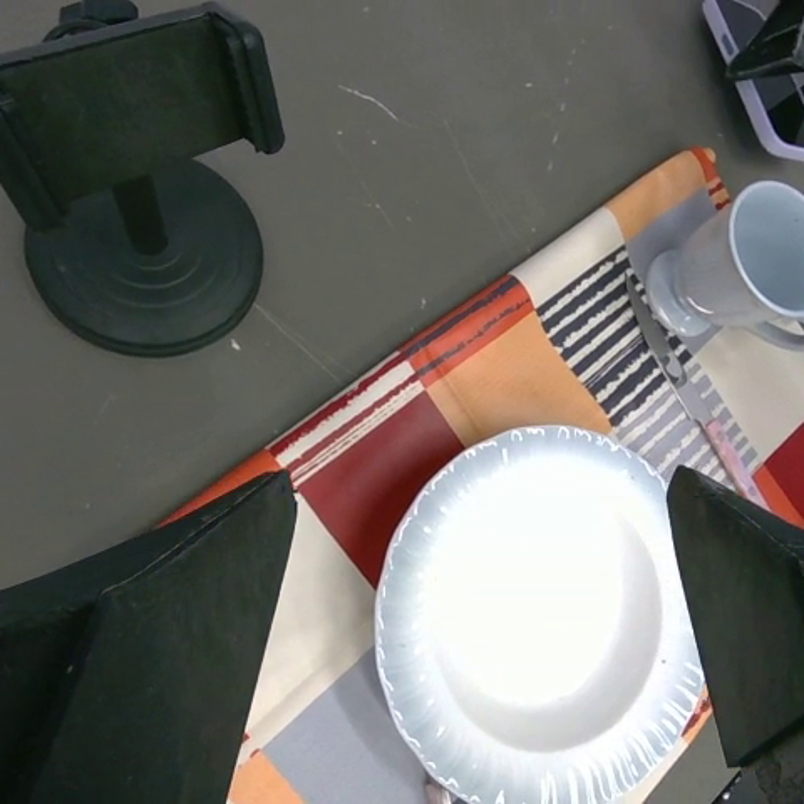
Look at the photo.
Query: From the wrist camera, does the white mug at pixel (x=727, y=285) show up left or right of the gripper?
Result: Right!
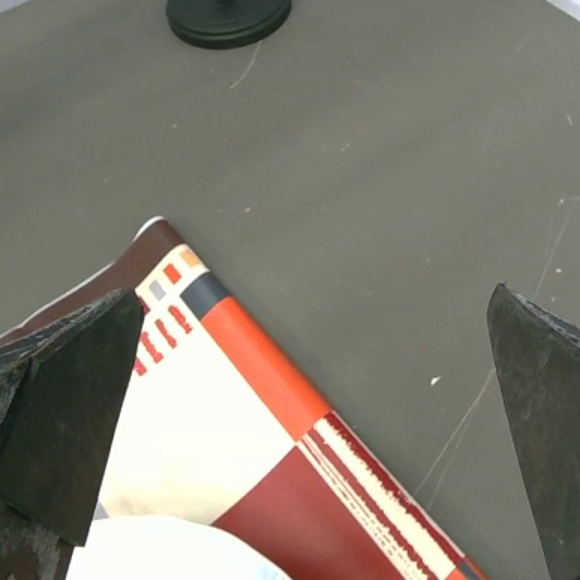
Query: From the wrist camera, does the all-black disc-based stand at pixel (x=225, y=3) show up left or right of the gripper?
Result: Left!
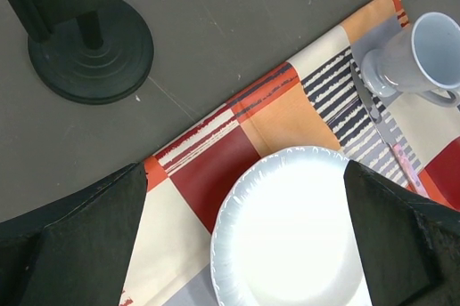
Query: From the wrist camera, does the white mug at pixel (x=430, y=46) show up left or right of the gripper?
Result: Right!
